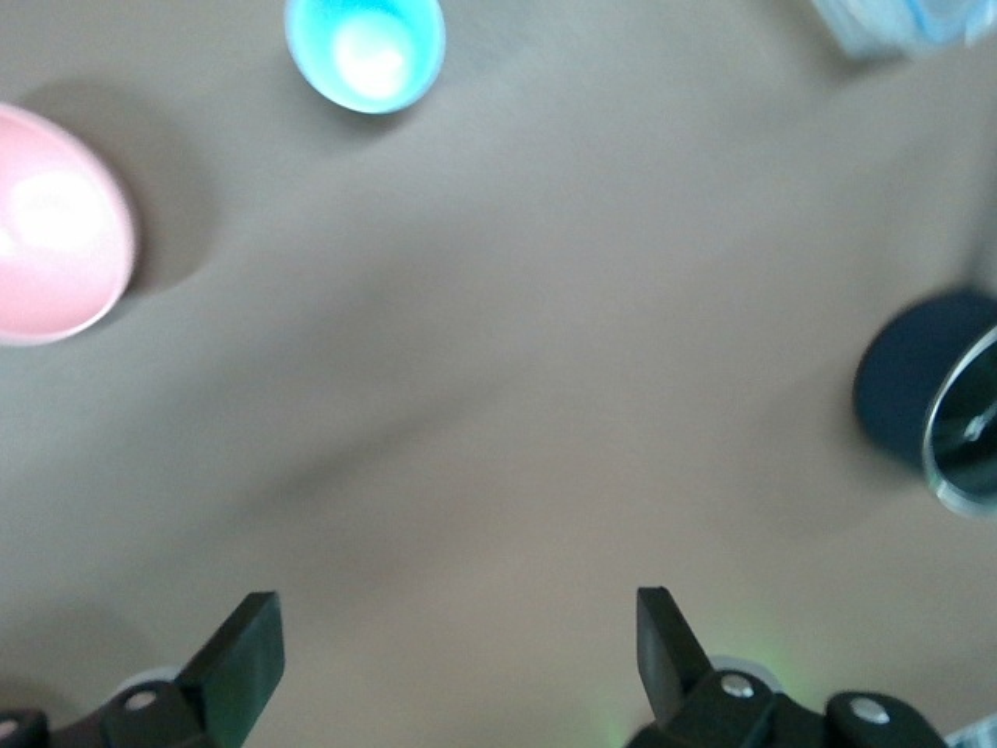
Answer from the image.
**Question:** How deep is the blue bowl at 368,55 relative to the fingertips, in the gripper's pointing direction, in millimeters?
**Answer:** around 242 mm

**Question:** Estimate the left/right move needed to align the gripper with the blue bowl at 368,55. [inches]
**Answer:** 2.8 in left

